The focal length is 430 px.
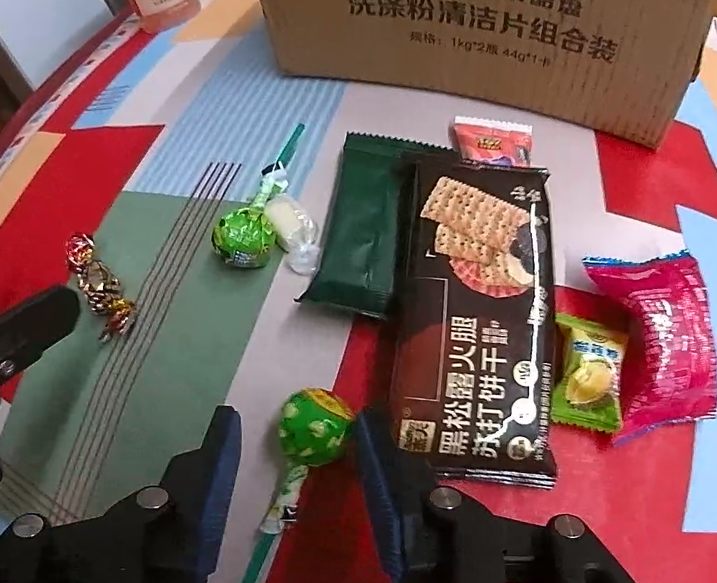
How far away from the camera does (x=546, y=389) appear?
4.79 inches

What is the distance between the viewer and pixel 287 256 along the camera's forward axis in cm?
17.5

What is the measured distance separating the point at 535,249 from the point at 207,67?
0.253 m

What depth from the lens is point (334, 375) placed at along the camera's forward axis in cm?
15.0

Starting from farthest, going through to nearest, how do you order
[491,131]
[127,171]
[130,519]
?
[127,171], [491,131], [130,519]

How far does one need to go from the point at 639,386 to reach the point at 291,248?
0.142m

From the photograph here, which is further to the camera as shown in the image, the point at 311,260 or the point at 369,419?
the point at 311,260

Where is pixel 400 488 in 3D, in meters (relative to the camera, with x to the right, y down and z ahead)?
(0.010, 0.041, 0.083)

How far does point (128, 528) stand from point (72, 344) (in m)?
0.140

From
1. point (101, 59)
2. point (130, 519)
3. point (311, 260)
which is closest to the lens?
point (130, 519)

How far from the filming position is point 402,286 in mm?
145

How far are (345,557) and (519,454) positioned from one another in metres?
0.064

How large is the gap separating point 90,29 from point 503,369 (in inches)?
45.68

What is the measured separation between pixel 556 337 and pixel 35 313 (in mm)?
179

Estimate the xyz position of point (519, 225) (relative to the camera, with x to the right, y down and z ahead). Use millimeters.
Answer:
(58, -23, 143)

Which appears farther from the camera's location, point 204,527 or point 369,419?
point 369,419

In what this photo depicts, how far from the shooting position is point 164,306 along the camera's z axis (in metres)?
0.169

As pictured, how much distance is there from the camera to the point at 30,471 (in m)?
0.134

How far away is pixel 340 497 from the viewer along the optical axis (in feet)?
0.424

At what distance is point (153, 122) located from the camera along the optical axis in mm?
236

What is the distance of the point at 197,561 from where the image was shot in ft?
0.194

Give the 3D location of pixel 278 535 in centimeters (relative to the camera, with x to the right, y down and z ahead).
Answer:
(-2.4, 8.1, 12.3)

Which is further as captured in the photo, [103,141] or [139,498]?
[103,141]
